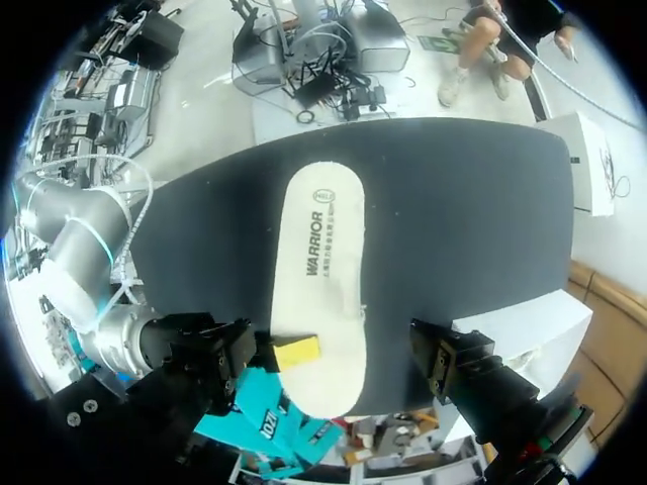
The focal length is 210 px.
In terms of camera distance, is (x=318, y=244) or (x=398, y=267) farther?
(x=398, y=267)

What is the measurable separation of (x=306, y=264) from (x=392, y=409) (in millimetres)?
535

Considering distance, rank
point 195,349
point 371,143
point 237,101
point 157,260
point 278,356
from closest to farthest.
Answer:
point 195,349, point 278,356, point 371,143, point 157,260, point 237,101

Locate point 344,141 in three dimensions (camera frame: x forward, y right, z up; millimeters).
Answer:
(297, 22, 164)

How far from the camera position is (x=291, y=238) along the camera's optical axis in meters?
0.168

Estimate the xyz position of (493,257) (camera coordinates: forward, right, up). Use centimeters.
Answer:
(31.2, 30.4, -1.5)

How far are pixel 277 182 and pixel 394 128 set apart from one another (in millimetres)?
205

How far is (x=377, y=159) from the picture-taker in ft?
0.979

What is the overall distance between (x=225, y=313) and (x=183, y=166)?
1201 millimetres

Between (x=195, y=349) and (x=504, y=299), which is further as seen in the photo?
(x=504, y=299)

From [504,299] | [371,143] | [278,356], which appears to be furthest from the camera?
[504,299]

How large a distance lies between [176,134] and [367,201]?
151.2 cm

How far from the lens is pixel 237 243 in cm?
35.8

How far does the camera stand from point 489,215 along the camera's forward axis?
296mm

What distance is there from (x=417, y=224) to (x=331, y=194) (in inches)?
7.98

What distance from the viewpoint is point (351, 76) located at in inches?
30.16

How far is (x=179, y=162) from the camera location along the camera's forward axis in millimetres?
1071

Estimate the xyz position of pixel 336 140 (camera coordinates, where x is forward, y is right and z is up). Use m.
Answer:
(0.298, 0.009, 0.166)

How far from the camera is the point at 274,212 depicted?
1.105 feet

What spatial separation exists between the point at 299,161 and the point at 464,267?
332 mm

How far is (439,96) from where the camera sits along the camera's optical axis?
0.816m

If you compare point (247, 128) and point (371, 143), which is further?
point (247, 128)

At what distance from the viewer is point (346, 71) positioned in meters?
0.753
